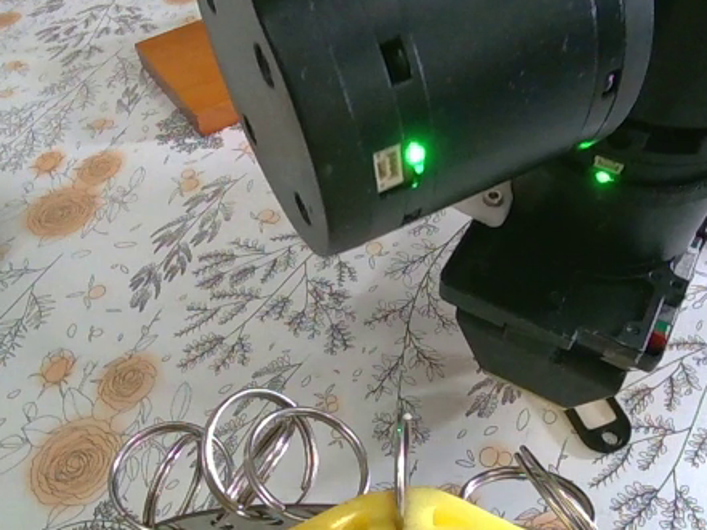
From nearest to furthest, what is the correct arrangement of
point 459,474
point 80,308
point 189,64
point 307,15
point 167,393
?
point 307,15
point 459,474
point 167,393
point 80,308
point 189,64

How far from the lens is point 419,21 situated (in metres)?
0.083

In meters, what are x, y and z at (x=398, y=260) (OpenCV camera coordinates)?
(0.024, -0.002, 0.328)

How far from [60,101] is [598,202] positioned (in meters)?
0.432

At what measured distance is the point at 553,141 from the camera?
0.103 metres

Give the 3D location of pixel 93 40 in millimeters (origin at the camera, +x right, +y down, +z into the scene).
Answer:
(-212, -184, 531)

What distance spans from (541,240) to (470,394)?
10.9cm

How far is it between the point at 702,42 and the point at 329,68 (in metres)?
0.079

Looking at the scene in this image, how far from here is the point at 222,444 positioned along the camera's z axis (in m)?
0.265

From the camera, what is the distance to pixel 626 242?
0.164 meters

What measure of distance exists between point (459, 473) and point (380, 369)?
0.060m

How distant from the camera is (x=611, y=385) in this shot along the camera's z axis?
19.2 cm

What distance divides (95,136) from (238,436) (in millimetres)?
263

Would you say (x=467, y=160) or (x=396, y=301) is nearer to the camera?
(x=467, y=160)

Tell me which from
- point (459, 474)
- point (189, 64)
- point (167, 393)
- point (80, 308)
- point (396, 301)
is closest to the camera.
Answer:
point (459, 474)

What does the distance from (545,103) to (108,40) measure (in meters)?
0.516

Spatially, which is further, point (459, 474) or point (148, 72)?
point (148, 72)

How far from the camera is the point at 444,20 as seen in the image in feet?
0.274

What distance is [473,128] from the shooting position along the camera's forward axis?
0.091m

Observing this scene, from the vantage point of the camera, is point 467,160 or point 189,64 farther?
point 189,64

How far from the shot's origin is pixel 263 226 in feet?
1.173

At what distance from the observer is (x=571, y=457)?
0.244 m

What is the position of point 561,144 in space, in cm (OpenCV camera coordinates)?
(3.6, -2.1, 10.6)
